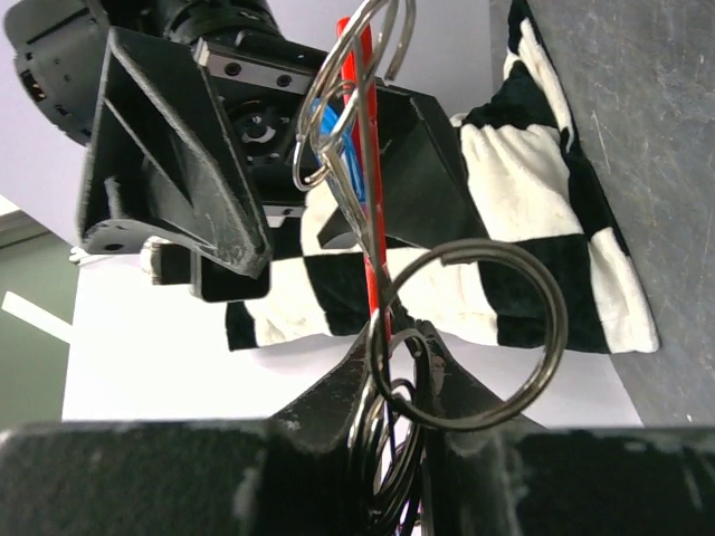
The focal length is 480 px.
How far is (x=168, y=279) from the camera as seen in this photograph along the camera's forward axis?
10.51 inches

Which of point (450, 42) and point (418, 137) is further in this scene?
point (450, 42)

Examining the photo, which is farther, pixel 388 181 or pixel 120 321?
pixel 120 321

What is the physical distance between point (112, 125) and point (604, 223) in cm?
50.2

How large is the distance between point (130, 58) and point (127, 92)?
0.019 meters

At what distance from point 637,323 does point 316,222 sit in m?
0.452

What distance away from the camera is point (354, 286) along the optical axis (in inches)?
28.39

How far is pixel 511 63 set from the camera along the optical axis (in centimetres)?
67.1

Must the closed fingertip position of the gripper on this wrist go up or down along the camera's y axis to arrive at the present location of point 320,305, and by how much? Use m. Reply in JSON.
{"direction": "down", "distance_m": 0.039}

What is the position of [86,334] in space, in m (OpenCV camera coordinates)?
(-0.519, 0.129, 0.985)

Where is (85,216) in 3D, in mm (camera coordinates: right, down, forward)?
(-101, -19, 191)

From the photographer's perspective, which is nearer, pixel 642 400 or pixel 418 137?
pixel 418 137

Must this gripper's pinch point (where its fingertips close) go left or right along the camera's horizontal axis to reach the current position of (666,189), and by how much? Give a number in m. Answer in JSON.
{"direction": "right", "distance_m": 0.256}

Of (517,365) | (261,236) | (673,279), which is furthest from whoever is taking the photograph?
(517,365)

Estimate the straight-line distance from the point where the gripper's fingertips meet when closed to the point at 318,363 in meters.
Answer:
0.688

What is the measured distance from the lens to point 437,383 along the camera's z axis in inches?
3.72

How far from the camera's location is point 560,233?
1.777 ft

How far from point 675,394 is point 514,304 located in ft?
0.669

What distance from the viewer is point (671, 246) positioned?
0.412m

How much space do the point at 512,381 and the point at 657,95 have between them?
482mm

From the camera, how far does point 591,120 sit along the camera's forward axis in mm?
501

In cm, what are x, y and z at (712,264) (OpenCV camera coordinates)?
(28.5, -0.3, 35.9)

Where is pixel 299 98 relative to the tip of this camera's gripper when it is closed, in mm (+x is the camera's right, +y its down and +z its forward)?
(-38, -92, 62)

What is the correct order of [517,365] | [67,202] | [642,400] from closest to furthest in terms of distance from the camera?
[642,400]
[517,365]
[67,202]

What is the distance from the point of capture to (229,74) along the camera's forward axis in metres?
0.182

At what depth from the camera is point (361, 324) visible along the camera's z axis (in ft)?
2.473

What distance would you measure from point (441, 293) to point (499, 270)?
96 mm
